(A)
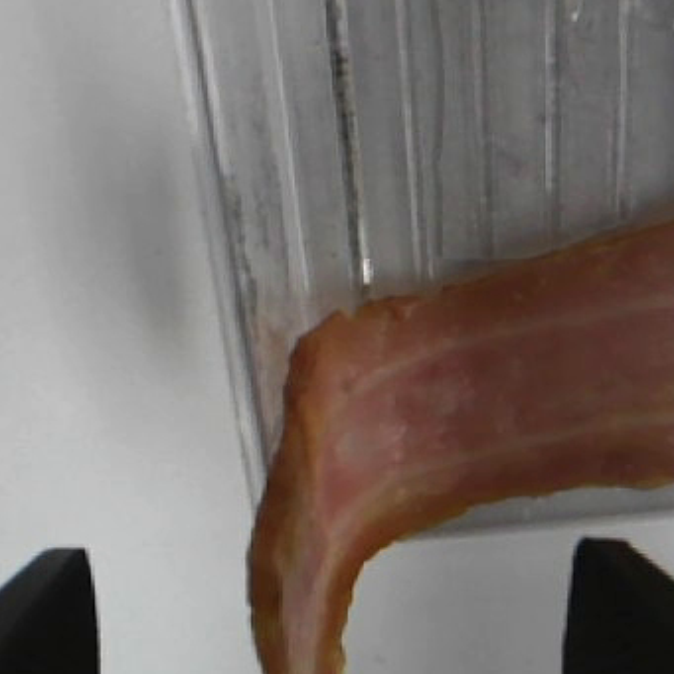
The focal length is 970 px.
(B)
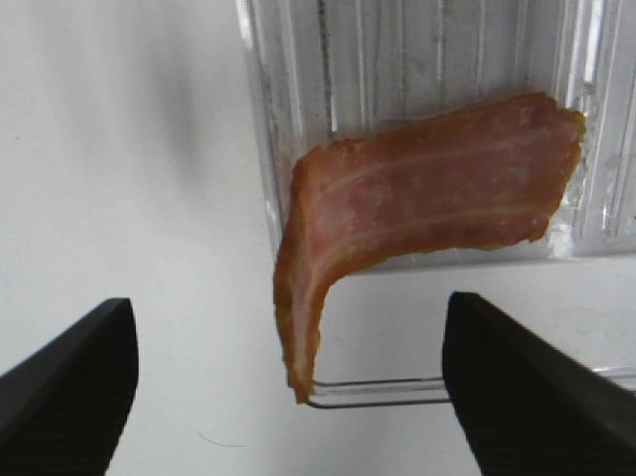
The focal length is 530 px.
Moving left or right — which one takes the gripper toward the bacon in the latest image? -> right
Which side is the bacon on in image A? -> right
